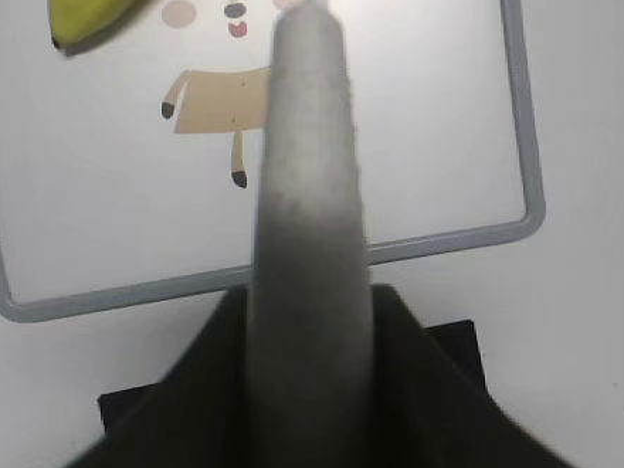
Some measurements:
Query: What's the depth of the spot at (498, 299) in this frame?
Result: approximately 28.6cm
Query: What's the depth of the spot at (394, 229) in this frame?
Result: approximately 27.7cm
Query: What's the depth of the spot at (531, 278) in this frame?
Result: approximately 28.4cm
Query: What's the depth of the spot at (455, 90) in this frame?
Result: approximately 26.8cm
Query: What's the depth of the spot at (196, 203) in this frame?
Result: approximately 27.6cm
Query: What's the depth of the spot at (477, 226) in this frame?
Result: approximately 27.6cm
